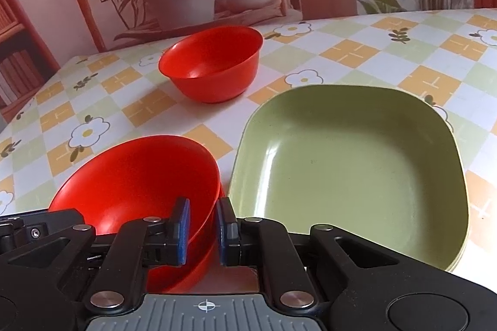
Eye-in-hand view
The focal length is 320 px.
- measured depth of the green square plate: 20cm
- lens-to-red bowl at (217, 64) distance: 40cm
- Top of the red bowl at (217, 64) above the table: 5cm
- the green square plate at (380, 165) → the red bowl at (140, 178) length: 17cm
